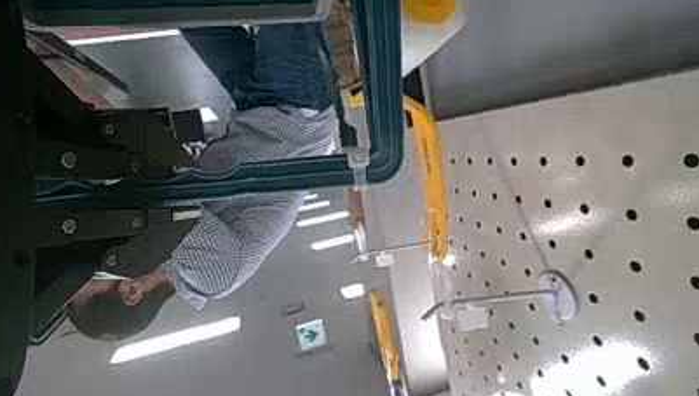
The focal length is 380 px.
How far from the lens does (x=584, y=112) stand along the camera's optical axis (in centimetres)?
21.3

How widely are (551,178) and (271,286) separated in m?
3.851

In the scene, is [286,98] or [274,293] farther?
[274,293]

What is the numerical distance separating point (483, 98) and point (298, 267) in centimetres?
377.4

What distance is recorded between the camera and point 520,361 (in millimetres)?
326

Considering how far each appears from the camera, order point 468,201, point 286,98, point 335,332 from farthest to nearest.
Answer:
point 335,332 > point 286,98 > point 468,201

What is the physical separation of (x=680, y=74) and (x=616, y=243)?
93 millimetres

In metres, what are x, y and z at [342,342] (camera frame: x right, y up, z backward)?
(-0.065, -1.343, -3.500)

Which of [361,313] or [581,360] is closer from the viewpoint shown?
[581,360]

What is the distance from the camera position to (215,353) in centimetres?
350.8

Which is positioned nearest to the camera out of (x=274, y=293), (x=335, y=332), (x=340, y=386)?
(x=340, y=386)

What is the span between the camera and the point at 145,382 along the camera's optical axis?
3.381 meters

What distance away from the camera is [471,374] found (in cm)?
42.4

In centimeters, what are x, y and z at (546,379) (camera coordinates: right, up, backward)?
(15.6, -14.4, -29.6)

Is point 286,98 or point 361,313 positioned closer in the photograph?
point 286,98

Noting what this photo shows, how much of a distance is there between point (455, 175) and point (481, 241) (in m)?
0.067

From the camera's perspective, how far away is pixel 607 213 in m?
0.212

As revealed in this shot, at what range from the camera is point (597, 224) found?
0.220m

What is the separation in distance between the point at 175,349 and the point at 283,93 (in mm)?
3414

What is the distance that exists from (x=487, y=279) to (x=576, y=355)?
10.0cm

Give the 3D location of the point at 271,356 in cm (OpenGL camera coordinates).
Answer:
(-71.8, -145.7, -346.1)

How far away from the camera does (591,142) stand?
21.2 cm

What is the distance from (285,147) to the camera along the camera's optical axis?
0.949m
